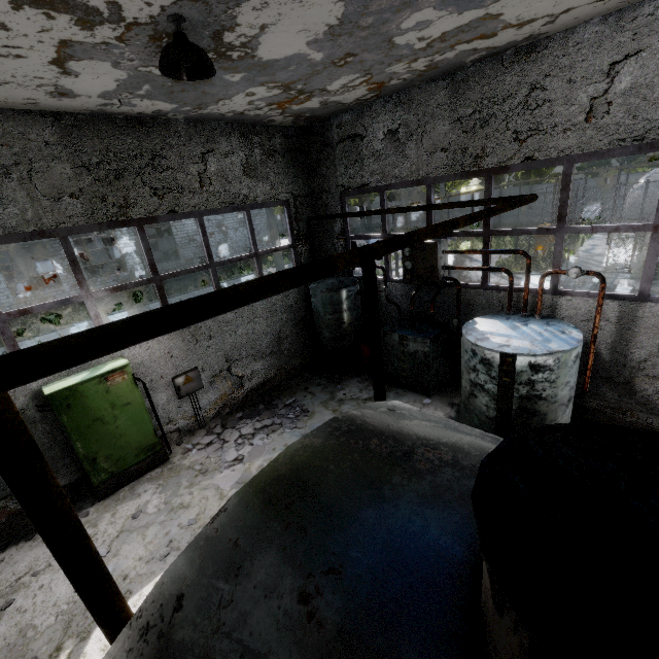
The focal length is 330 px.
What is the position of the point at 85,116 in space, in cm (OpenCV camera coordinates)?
(-430, -376, 582)

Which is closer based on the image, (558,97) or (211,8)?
(211,8)

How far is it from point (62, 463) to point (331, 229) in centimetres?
845

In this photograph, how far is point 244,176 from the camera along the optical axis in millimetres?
8164

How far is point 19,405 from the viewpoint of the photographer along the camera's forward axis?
19.0ft

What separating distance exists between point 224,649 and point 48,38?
5486mm

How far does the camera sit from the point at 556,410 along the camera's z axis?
5.82m

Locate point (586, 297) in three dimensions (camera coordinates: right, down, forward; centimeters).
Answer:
(484, -61, 621)

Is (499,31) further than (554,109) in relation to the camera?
No

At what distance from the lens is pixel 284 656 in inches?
39.9

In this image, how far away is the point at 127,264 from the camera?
89.2 feet

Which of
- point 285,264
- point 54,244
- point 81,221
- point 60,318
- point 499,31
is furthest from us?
point 285,264

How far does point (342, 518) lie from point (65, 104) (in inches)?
288

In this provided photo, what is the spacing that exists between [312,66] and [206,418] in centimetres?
779

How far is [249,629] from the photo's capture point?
1099mm

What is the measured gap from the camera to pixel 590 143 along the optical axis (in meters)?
5.41

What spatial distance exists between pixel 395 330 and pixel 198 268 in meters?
5.06

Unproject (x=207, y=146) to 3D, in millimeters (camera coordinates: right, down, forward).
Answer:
(-2743, -4108, 7406)

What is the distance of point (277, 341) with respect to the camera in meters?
9.76

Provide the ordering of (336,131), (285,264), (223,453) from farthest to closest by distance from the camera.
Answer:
(285,264)
(336,131)
(223,453)

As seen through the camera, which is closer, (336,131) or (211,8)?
(211,8)

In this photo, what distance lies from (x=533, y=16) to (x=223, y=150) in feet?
20.2

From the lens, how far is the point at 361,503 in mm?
1376
